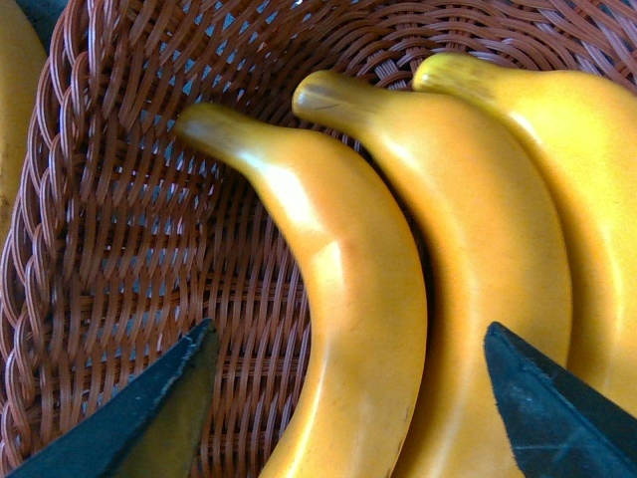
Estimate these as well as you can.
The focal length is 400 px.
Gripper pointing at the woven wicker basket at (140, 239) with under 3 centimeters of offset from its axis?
nope

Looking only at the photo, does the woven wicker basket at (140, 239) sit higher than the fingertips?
yep

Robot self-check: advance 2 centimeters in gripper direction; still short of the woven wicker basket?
yep

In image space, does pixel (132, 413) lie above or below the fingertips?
below

